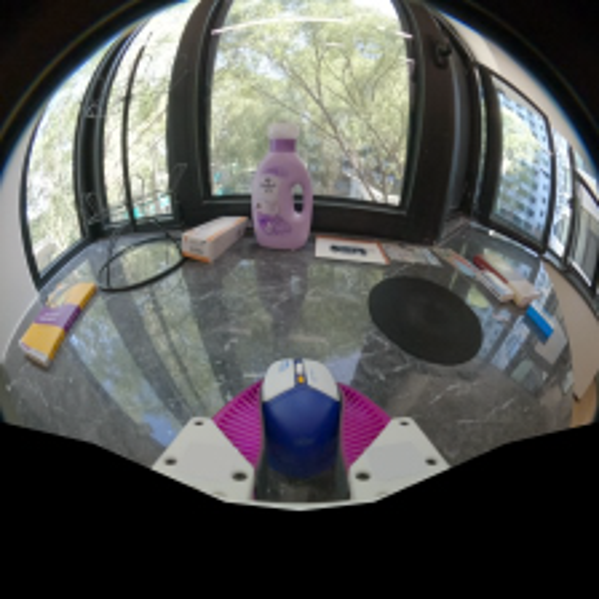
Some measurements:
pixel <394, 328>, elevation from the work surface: 0.0 centimetres
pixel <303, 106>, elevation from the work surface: 34.3 centimetres
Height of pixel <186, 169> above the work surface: 18.5 centimetres
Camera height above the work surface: 21.4 centimetres
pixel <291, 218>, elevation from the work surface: 7.0 centimetres
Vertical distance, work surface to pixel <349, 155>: 21.2 centimetres
